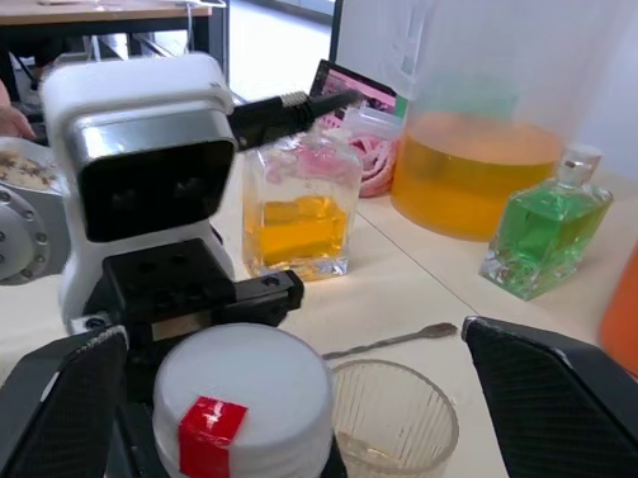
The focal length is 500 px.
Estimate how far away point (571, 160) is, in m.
0.42
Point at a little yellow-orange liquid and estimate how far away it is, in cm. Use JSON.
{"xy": [461, 167], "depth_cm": 50.7}
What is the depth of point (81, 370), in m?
0.08
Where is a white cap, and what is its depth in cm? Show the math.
Position in the image: (258, 368)
Edge pixels: (154, 418), (330, 418)
Span in pixels = 330 − 154 = 176 px
True span ≈ 3.7 cm
Distance from the camera = focal length × true span ÷ span in pixels = 500 × 3.7 ÷ 176 = 10.5 cm
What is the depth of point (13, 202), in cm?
21.9
